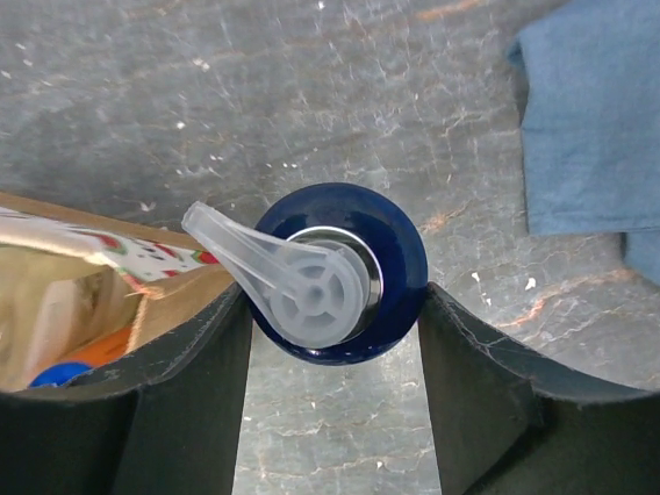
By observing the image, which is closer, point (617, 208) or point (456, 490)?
point (456, 490)

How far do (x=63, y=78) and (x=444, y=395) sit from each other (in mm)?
409

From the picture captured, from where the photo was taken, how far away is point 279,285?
0.406 feet

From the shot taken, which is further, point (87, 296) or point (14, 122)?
point (14, 122)

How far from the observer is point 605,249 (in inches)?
14.79

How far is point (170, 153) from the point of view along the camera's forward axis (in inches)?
15.08

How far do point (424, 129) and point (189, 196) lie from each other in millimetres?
204

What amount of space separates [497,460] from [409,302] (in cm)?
7.1

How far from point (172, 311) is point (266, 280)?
0.182 meters

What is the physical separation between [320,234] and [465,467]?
0.243ft

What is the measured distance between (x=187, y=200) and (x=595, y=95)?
33.4 cm

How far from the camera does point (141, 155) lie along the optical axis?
1.260 feet

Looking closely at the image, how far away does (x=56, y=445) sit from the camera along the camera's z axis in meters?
0.049

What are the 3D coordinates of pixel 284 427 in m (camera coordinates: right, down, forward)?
(-0.040, 0.158, 0.401)

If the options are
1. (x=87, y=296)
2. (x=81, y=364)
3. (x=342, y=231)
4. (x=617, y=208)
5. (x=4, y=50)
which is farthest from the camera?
(x=4, y=50)

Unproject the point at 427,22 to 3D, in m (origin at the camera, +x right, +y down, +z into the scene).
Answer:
(0.079, -0.183, 0.365)

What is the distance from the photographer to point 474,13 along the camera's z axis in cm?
36.3

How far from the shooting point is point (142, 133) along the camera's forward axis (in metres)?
0.382

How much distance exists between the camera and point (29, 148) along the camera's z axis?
387mm

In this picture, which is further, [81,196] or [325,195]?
[81,196]

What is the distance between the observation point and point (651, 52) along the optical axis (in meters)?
0.311

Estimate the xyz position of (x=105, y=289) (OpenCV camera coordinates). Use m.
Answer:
(-0.163, 0.031, 0.331)

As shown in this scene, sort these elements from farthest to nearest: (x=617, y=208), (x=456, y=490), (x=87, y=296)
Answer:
(x=617, y=208) → (x=87, y=296) → (x=456, y=490)
